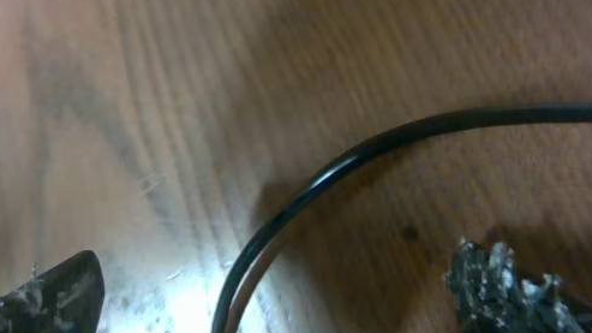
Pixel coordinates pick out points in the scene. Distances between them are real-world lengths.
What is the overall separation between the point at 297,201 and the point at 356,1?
0.227 feet

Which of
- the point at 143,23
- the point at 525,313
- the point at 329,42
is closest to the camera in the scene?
the point at 525,313

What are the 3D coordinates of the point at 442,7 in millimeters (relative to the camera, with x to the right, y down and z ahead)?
(45, -49, 121)

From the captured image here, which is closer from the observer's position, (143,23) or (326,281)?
(326,281)

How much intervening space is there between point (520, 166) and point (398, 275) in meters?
0.047

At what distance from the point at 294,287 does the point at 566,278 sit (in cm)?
7.5

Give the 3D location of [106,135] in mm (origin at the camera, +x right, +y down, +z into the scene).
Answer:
(-78, -13, 154)

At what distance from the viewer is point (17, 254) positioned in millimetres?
164

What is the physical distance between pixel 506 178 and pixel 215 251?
0.095 metres

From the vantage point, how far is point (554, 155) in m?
0.112

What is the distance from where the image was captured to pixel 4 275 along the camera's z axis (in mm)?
165

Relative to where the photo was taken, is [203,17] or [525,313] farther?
[203,17]

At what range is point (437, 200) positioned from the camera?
0.119 m

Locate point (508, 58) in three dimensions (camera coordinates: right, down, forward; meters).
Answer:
(0.061, -0.031, 0.116)

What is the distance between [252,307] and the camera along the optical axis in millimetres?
132

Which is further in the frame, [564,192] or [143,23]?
[143,23]

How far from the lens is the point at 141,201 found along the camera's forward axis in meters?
0.148

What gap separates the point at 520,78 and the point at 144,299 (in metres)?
0.145

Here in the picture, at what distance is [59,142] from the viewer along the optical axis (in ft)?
0.528

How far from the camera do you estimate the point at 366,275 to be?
4.85 inches

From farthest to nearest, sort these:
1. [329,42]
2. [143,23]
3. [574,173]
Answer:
[143,23] → [329,42] → [574,173]

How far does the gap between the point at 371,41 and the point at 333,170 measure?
0.143 feet

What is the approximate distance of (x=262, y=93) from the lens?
13.6 centimetres
